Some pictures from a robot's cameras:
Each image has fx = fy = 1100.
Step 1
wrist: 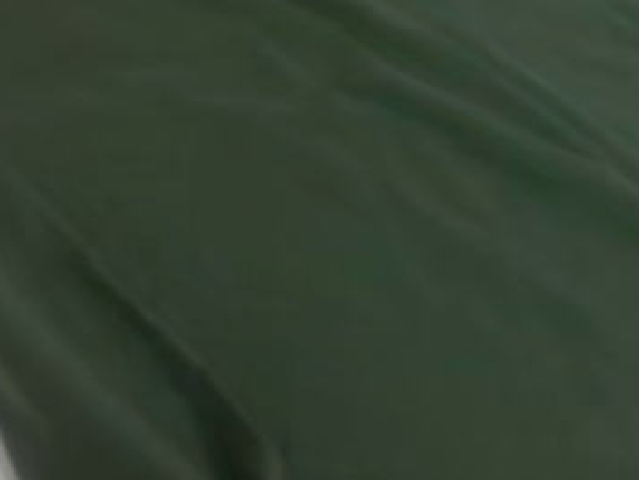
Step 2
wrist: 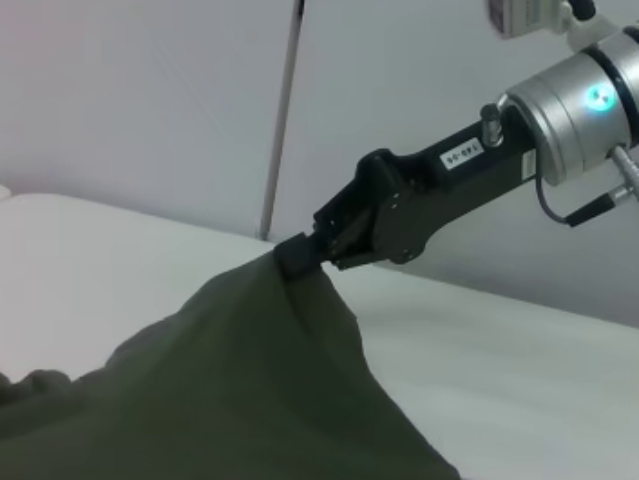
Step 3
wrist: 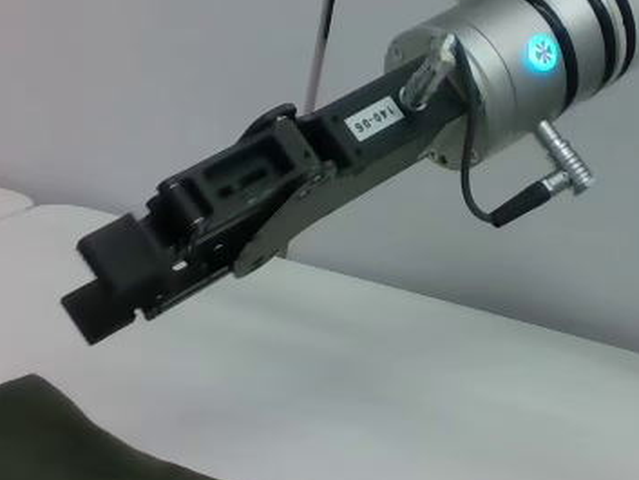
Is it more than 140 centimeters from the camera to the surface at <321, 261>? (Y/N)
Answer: N.
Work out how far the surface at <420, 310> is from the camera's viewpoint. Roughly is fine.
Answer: Around 75 centimeters.
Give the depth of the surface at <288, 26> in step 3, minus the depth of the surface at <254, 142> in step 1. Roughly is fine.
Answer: 40 centimeters.
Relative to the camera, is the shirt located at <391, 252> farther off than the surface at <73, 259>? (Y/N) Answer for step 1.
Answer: Y.
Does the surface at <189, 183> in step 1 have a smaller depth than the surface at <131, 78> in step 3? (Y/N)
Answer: Y.
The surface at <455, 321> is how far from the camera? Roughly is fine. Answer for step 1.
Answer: Around 34 centimeters.
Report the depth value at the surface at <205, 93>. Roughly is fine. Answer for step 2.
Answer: Around 80 centimeters.
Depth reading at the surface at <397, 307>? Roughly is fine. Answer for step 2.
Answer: Around 71 centimeters.
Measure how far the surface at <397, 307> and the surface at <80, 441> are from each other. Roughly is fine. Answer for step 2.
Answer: Around 31 centimeters.
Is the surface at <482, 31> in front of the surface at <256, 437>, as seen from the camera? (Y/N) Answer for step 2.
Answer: N.
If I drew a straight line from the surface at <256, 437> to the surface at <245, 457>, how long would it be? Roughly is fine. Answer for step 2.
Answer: Around 2 centimeters.
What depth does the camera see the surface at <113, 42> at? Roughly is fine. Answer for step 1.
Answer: Around 39 centimeters.
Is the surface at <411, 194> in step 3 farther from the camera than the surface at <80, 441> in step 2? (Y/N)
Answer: Y.
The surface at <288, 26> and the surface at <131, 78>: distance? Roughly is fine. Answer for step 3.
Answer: Around 13 centimeters.
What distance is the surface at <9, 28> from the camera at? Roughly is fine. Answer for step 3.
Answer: Around 83 centimeters.
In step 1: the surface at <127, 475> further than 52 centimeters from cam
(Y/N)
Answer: N.
